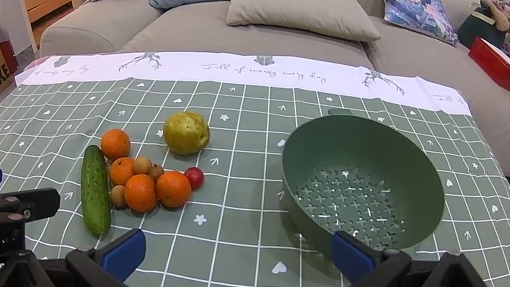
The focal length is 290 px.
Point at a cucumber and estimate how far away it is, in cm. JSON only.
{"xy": [94, 190], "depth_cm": 32.0}
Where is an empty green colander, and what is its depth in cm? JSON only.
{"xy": [362, 186], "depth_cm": 37.3}
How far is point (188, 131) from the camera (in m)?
0.37
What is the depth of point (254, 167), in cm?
39.6
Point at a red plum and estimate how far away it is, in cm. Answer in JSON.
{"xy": [194, 177], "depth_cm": 35.6}
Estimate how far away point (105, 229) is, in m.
0.30
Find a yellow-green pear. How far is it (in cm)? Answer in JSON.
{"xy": [187, 133], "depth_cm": 37.3}
